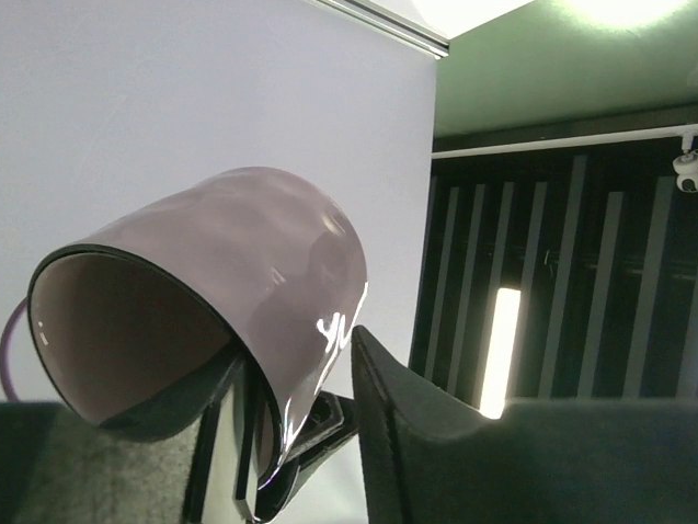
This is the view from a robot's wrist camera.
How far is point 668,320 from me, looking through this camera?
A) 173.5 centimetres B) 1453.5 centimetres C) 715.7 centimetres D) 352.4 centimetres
A)
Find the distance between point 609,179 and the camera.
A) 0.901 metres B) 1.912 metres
B)
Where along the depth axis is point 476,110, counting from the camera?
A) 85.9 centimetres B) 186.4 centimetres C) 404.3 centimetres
B)
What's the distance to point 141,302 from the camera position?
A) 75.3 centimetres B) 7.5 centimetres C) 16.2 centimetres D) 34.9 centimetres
C)
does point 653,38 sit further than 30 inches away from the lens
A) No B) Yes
B)
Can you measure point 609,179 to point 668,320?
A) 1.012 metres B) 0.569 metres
B)
